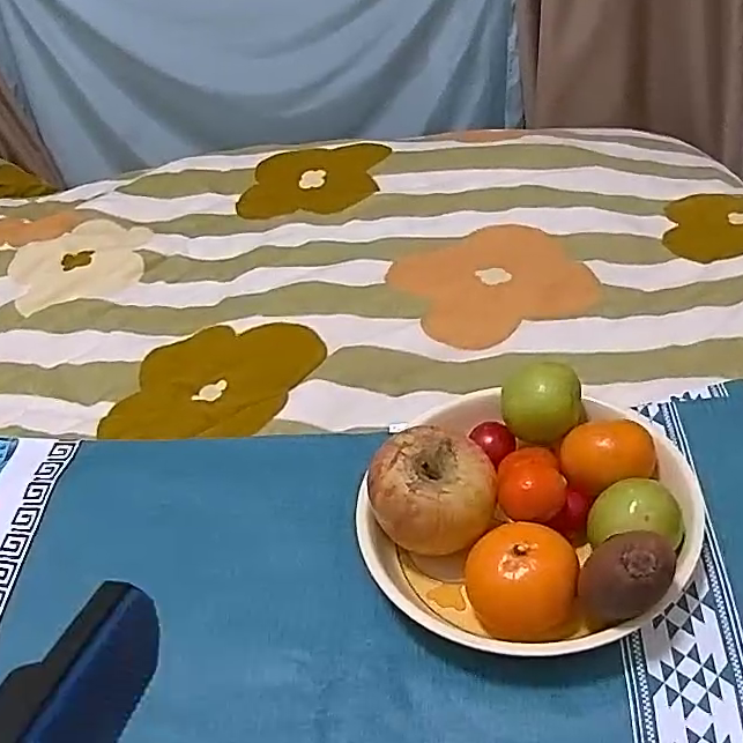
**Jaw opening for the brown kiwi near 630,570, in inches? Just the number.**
2.1

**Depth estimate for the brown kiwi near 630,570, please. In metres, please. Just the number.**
0.315

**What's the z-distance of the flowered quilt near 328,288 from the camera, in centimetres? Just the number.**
98.0

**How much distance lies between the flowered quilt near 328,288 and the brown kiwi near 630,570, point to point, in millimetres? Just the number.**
748

